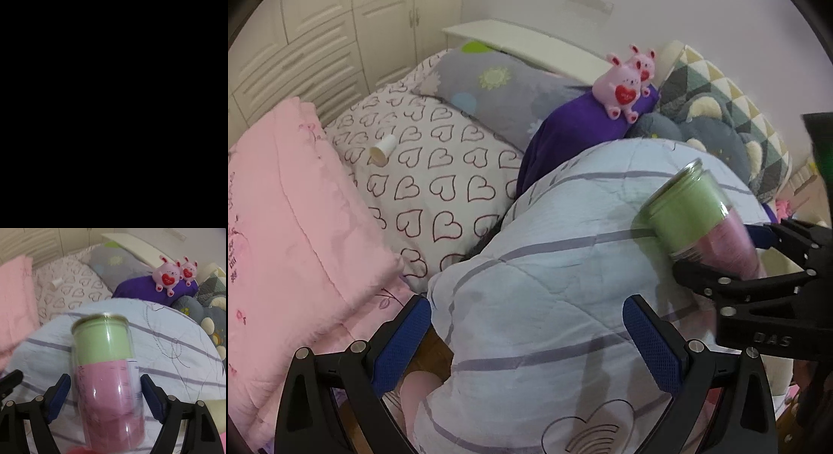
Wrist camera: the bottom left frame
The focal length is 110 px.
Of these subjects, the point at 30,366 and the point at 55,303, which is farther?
the point at 55,303

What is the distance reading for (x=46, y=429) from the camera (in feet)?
0.131

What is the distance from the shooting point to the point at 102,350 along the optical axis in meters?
0.094

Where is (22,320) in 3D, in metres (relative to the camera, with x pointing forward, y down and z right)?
(0.383, -0.098, -0.403)

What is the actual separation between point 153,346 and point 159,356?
0.72 inches

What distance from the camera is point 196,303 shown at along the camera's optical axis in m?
0.487

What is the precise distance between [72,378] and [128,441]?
0.104 m

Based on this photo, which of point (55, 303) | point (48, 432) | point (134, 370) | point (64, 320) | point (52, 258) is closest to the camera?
point (48, 432)

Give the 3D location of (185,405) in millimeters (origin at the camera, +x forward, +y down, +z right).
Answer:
(65, 49, 59)

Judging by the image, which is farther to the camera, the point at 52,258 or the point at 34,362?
the point at 52,258

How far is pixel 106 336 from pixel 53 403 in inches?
2.78

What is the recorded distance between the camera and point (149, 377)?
0.102m

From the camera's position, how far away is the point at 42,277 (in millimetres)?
724

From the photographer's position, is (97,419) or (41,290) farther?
(41,290)

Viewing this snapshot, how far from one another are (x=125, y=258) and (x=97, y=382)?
882 mm

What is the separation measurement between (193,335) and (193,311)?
1.429 ft

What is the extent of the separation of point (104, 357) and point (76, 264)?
1050mm

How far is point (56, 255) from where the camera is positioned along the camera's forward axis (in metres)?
1.047

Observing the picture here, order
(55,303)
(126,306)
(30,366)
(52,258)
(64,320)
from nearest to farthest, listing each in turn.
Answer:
(30,366), (64,320), (126,306), (55,303), (52,258)

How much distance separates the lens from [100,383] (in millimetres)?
86

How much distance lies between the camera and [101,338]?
98mm

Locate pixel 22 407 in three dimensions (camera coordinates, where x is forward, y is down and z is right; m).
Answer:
(0.051, 0.048, -0.066)

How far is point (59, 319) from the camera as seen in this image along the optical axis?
0.167 m
